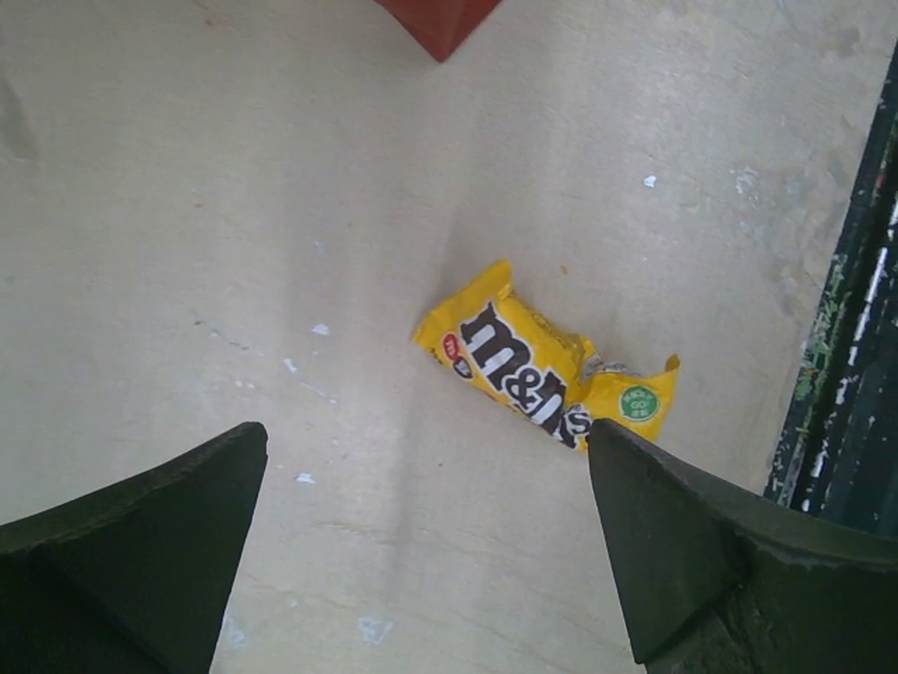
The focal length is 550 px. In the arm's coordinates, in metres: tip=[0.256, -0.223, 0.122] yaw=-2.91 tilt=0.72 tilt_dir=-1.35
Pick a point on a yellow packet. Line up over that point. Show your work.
Yellow packet: at (540, 368)
Where the gripper would land: (433, 370)
Error right in the image ~ 0.043 m
Error up in the image ~ 0.007 m
Image right, in the arm's axes = (cos(yaw), sin(yaw)) = (cos(-2.91), sin(-2.91)) = (-0.973, -0.230)
Image up, in the arm's axes = (-sin(yaw), cos(yaw)) = (0.230, -0.973)
Move = error right * image right + error up * image up = 0.043 * (-0.973, -0.230) + 0.007 * (0.230, -0.973) = (-0.040, -0.017) m
Target = tip + move = (0.256, -0.223) + (-0.040, -0.017) = (0.216, -0.240) m
Length of the move = sqrt((-0.040)**2 + (-0.017)**2) = 0.043 m
Already lined up (within 0.02 m)? 0.043 >= 0.02, so no
